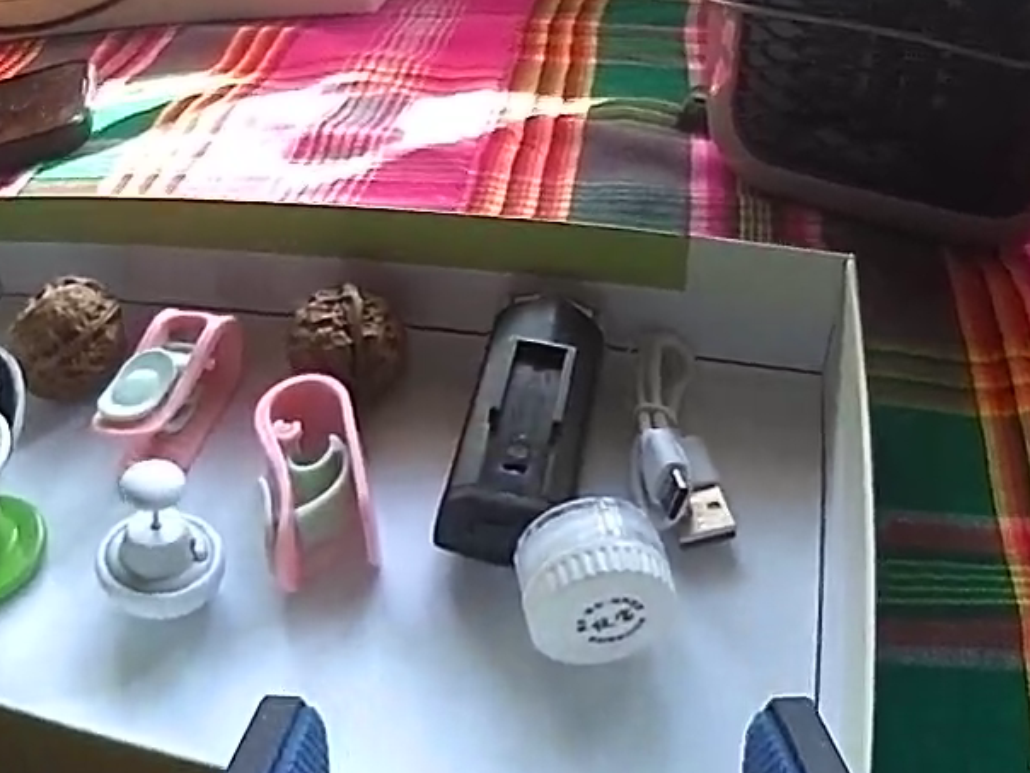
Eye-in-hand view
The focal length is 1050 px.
Q1. Is the white cap at (596, 599) less wide than 1.7 in? Yes or no?
A1. Yes

Q2. From this view, does the black case at (519, 434) appear wider than 2 in? Yes or no?
A2. No

Q3. Down or up: in the picture, where is the black case at (519, 434) compared with the white cap at (596, 599)?
A3. up

